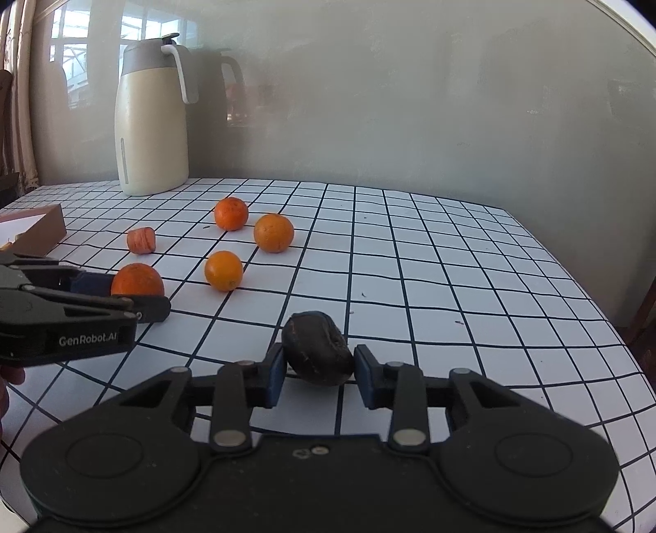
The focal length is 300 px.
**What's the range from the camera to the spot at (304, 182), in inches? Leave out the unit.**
20.2

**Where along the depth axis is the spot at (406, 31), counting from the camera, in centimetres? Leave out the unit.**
38.1

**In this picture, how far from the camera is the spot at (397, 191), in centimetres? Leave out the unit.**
50.6

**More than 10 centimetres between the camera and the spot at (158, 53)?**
yep

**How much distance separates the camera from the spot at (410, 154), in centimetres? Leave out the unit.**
50.1

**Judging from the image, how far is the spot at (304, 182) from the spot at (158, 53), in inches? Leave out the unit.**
13.7

